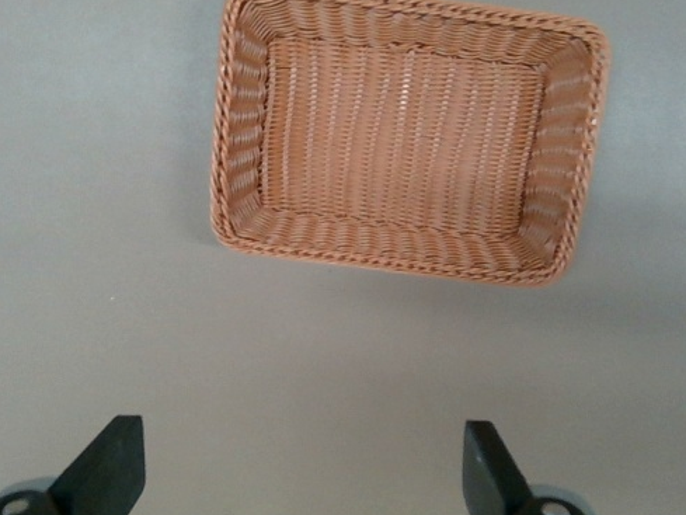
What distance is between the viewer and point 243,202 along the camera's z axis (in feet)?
1.765

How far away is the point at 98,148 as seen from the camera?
0.556 meters

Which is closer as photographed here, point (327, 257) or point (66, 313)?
point (327, 257)

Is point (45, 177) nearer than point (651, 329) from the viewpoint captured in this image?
Yes

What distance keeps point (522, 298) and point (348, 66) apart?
0.307 meters

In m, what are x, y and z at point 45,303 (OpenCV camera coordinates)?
(-0.327, 0.051, 0.594)

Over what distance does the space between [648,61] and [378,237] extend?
0.325 m

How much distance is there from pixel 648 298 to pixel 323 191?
1.231 feet

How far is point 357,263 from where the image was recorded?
523 mm

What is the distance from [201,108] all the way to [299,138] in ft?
0.343

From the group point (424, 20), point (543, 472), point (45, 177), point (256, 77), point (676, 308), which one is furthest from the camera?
point (543, 472)

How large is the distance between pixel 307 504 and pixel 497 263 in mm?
367

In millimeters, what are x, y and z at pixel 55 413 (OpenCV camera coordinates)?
(-331, 179, 624)

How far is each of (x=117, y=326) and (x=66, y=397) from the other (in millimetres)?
109

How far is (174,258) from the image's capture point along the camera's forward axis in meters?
0.584

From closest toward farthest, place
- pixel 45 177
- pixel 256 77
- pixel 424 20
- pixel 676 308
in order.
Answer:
pixel 424 20, pixel 256 77, pixel 45 177, pixel 676 308

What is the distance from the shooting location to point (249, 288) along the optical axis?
592 millimetres

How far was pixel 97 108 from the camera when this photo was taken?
0.547m

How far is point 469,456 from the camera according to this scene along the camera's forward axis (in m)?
0.145

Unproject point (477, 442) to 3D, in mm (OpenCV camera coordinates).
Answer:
(34, 46, 137)

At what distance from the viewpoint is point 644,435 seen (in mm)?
635

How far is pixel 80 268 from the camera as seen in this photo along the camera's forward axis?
23.04 inches
